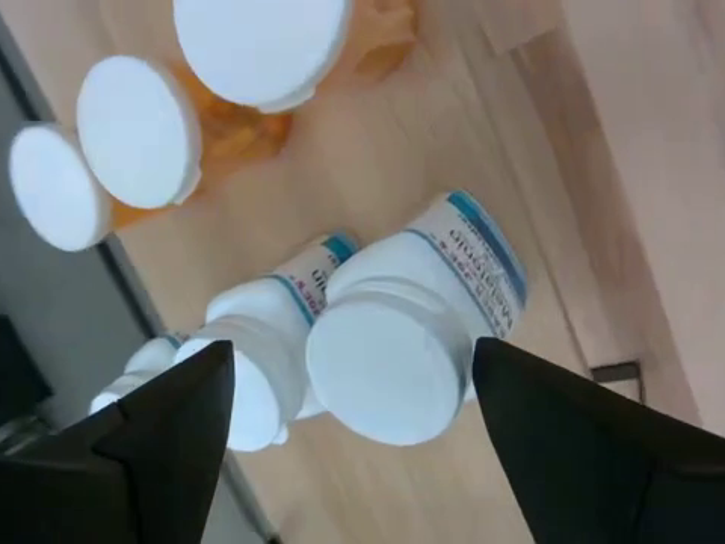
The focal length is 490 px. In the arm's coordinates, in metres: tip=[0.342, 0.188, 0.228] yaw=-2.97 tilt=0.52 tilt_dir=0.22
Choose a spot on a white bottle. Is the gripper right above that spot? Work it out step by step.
White bottle: pixel (388, 384)
Where the gripper would land: (373, 341)
Gap right in the picture ≈ 0.005 m
Gap up in the picture ≈ -0.011 m
Picture right, in the arm's axes = (cos(yaw), sin(yaw)) = (cos(-2.97), sin(-2.97)) = (-0.985, -0.171)
Picture up, in the arm's axes = (-sin(yaw), cos(yaw)) = (0.171, -0.985)
Move = gap right * picture right + gap up * picture up = 0.005 * (-0.985, -0.171) + (-0.011) * (0.171, -0.985) = (-0.007, 0.010) m
Target = tip + move = (0.342, 0.188) + (-0.007, 0.010) = (0.335, 0.198) m
Distance to move = sqrt((-0.007)^2 + 0.010^2) = 0.012 m
Lined up (within 0.02 m)? 0.012 < 0.02, so yes
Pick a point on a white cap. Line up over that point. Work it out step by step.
White cap: pixel (138, 121)
Where the gripper would land: (373, 341)
Gap right in the picture ≈ -0.081 m
Gap up in the picture ≈ 0.049 m
Picture right, in the arm's axes = (cos(yaw), sin(yaw)) = (cos(-2.97), sin(-2.97)) = (-0.985, -0.171)
Picture up, in the arm's axes = (-sin(yaw), cos(yaw)) = (0.171, -0.985)
Move = gap right * picture right + gap up * picture up = -0.081 * (-0.985, -0.171) + 0.049 * (0.171, -0.985) = (0.088, -0.034) m
Target = tip + move = (0.342, 0.188) + (0.088, -0.034) = (0.430, 0.154) m
Distance to move = sqrt(0.088^2 + (-0.034)^2) = 0.094 m
Already lined up (within 0.02 m)? 0.094 >= 0.02, so no
